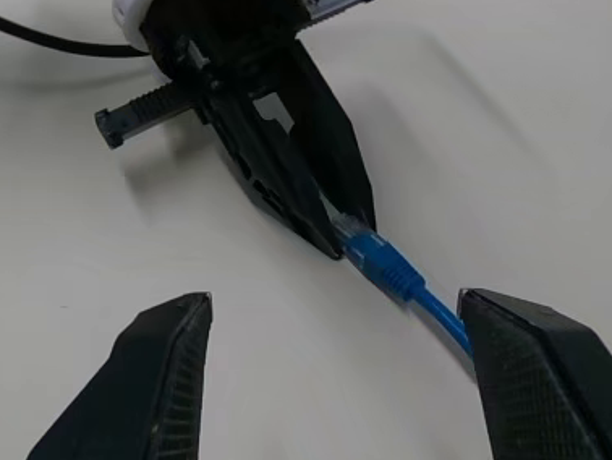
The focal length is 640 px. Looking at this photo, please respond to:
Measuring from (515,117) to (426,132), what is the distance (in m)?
0.042

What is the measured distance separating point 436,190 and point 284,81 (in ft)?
0.235

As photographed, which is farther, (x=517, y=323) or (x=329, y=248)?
(x=329, y=248)

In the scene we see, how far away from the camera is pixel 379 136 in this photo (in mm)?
268

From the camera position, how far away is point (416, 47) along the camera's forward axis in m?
0.308

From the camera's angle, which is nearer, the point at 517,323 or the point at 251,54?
the point at 517,323

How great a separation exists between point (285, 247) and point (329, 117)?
49 millimetres

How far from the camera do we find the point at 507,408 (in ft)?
0.279

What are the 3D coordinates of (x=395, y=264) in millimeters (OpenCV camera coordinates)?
(30, 12, 220)

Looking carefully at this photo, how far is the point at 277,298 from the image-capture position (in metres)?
0.215

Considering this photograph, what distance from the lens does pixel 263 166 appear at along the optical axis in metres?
0.225

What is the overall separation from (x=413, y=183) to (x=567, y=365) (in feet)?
0.606

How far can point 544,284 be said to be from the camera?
229mm

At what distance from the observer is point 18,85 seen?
27.5 centimetres

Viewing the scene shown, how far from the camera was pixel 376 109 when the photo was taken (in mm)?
279

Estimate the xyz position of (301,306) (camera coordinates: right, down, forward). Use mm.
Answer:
(-1, 26, 215)

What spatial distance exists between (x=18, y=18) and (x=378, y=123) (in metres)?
0.177

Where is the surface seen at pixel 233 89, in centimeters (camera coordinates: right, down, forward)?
(-2.5, -4.9, 22.6)

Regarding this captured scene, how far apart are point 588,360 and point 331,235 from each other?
0.154 meters

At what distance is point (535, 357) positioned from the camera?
0.076 metres

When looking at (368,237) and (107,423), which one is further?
(368,237)
